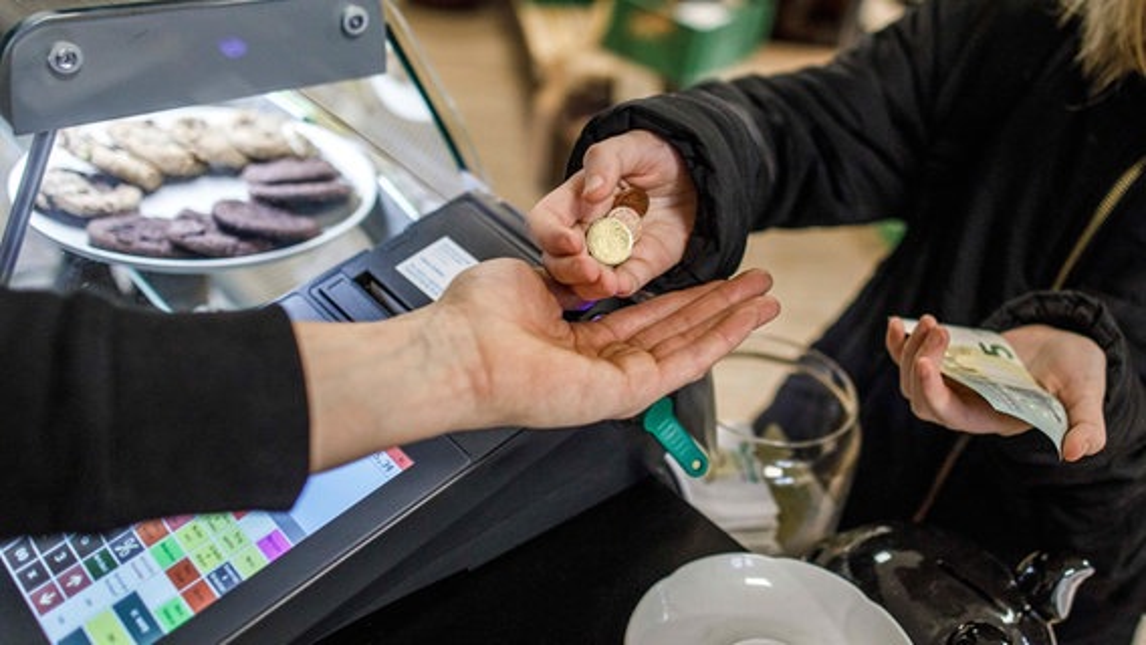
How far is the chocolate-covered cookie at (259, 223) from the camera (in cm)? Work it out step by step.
Edges: (212, 207), (319, 233)
True size ≈ 10.7 cm
Size in the image = √((319 - 212)² + (233 - 207)²) = 110 px
Focal length ≈ 1000 px
Distance from the camera = focal length × true size / size in the image = 1000 × 10.7 / 110 = 97.3 cm
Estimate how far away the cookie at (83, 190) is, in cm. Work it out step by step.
Edges: (40, 184), (137, 209)
True size ≈ 8.9 cm
Size in the image = √((137 - 40)² + (209 - 184)²) = 100 px
Distance from the camera = focal length × true size / size in the image = 1000 × 8.9 / 100 = 89.0 cm
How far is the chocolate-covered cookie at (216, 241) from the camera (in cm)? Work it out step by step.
Edges: (179, 214), (266, 251)
True size ≈ 8.9 cm
Size in the image = √((266 - 179)² + (251 - 214)²) = 95 px
Distance from the camera = focal length × true size / size in the image = 1000 × 8.9 / 95 = 93.7 cm
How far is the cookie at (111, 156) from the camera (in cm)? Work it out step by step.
Edges: (59, 133), (162, 185)
True size ≈ 10.5 cm
Size in the image = √((162 - 59)² + (185 - 133)²) = 115 px
Distance from the camera = focal length × true size / size in the image = 1000 × 10.5 / 115 = 91.3 cm
